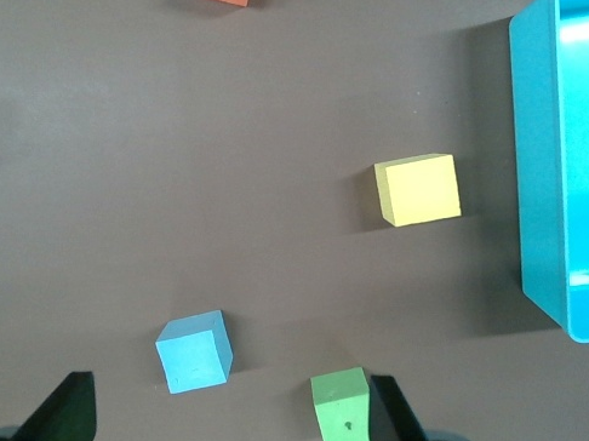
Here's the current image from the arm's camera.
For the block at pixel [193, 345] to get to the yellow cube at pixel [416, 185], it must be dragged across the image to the right.
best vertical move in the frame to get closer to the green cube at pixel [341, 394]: down
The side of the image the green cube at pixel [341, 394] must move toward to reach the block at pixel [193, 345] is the left.
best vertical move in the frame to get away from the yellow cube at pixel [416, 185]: down
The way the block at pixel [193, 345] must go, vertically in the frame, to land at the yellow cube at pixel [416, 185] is up.
